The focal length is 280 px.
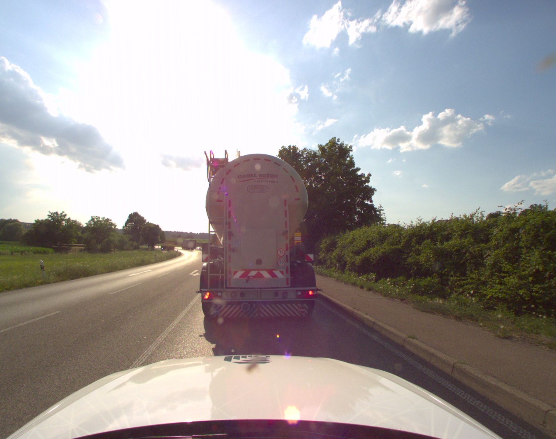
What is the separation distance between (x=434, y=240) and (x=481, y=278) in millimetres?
2949

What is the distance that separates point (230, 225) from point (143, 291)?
5.92 metres

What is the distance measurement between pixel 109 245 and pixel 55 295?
6085 cm

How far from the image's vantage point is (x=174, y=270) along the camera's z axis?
19.7m

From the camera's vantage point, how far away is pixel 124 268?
20648mm

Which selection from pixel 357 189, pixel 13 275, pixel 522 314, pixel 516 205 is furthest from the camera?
pixel 357 189

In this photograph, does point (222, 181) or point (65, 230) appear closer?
point (222, 181)

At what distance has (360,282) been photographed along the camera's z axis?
34.3 ft

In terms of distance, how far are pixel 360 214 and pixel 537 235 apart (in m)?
20.4

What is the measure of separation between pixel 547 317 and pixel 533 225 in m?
2.35

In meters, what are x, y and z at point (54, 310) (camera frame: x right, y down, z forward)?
(-5.70, 2.25, 6.35)

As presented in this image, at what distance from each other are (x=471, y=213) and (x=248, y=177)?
6972mm

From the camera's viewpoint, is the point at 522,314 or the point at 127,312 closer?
the point at 522,314

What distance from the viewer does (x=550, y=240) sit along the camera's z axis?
603 cm

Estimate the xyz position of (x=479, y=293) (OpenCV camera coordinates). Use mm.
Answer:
(4392, 1657, 6761)

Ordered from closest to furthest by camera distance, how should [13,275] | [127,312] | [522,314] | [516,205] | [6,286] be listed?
[522,314], [127,312], [516,205], [6,286], [13,275]

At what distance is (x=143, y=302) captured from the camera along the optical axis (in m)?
7.75

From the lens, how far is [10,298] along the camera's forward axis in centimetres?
761

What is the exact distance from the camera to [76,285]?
1110 centimetres

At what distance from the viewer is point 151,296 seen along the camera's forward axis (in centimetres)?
864

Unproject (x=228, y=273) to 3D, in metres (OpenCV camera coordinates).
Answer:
(-1.09, 1.14, 5.90)

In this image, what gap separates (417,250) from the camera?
9.80 metres

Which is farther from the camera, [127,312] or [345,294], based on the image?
[345,294]
